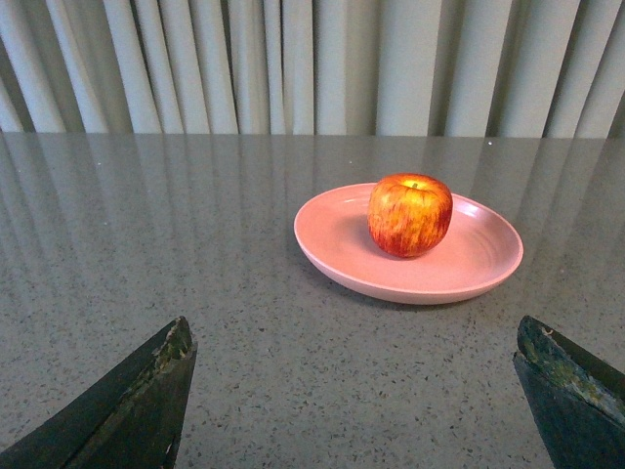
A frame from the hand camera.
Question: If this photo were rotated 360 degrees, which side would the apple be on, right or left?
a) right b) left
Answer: a

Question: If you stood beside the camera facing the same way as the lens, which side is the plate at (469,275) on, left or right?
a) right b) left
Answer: a

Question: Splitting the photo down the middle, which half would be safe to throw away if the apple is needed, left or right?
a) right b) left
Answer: b

